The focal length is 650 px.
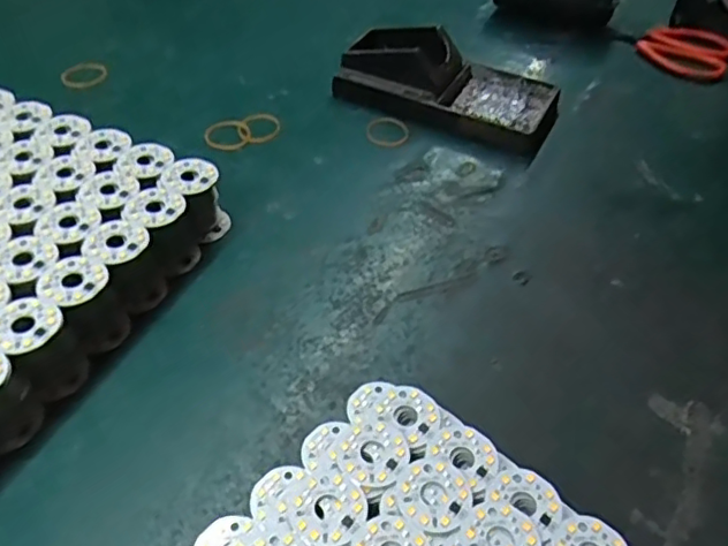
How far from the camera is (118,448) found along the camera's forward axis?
0.960 feet

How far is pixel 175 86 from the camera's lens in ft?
1.670

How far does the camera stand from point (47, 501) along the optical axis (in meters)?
0.275

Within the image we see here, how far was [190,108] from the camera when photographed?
1.588ft

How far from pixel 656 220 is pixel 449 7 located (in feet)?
1.076

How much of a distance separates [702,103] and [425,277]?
1.097ft

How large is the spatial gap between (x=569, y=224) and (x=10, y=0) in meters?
0.540

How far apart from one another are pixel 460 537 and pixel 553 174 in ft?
0.902

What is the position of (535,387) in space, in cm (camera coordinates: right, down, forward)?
(8.6, 5.8, 32.8)

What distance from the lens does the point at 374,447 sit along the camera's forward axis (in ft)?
0.920

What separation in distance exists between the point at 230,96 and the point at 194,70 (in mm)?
53

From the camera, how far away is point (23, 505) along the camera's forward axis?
27.3 centimetres

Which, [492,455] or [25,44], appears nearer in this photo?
[492,455]

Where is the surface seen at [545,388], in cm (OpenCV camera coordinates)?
(9.2, 5.8, 32.8)

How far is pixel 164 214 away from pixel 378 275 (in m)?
0.123

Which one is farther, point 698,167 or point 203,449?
point 698,167

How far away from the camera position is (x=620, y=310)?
1.208 ft

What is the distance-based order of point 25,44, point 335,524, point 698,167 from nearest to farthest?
point 335,524 → point 698,167 → point 25,44

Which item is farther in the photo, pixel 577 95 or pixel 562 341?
pixel 577 95

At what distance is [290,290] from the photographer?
36.1 centimetres

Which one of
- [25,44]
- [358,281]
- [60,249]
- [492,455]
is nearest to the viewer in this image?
[492,455]

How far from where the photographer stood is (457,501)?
0.264 metres

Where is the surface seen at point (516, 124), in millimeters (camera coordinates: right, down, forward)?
(114, -111, 486)
